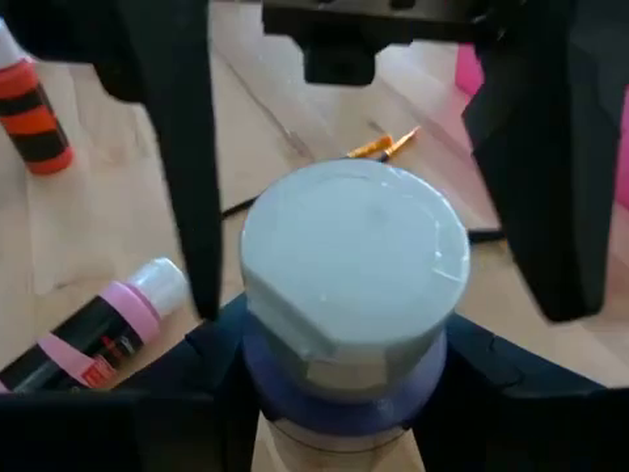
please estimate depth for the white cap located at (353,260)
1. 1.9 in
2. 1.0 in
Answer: 1
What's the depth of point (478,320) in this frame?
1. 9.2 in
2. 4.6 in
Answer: 1
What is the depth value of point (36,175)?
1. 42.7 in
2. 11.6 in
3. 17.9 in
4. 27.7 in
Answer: 2
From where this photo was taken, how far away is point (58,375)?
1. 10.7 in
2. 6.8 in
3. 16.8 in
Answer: 2
